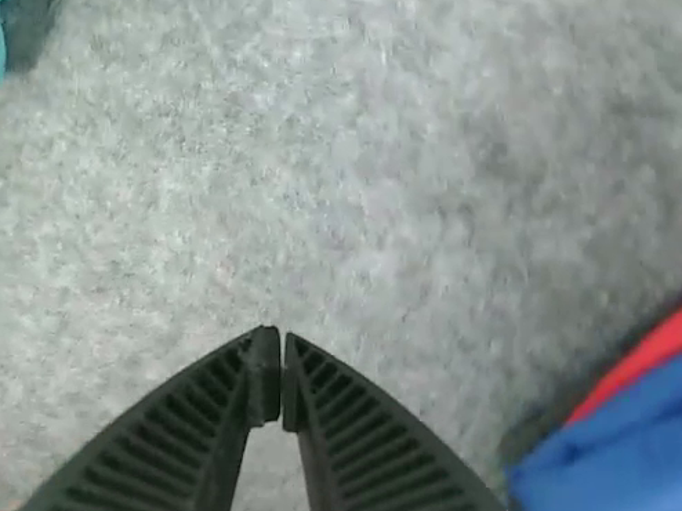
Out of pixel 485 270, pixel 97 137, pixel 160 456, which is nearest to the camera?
pixel 160 456

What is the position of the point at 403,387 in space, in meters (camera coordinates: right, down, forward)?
(0.025, 0.052, 0.247)

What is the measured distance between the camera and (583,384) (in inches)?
10.03

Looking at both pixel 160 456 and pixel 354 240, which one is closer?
pixel 160 456

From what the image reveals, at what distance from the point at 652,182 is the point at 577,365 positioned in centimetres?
7.6

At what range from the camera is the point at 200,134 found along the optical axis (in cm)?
21.4

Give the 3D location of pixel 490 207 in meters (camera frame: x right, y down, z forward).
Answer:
(0.055, -0.018, 0.231)

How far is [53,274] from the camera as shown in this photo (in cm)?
22.0

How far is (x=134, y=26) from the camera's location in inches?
7.95

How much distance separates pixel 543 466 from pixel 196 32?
0.604 feet

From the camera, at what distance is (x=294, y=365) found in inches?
4.82

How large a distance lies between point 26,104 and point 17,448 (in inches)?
5.10

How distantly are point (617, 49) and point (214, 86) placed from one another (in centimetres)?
14.1

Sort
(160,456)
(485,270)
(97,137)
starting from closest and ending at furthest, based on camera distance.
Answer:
1. (160,456)
2. (97,137)
3. (485,270)

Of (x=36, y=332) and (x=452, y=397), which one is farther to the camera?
(x=452, y=397)

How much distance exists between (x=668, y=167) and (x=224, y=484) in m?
0.205

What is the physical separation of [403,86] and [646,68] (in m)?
0.087

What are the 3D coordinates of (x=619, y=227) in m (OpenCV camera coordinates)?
(0.105, -0.011, 0.238)

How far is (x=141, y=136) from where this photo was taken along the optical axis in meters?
0.212

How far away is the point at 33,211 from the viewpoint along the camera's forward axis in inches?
8.43

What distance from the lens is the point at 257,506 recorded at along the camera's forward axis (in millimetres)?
252

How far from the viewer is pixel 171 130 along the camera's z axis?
212 mm

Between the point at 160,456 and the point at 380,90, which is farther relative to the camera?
the point at 380,90
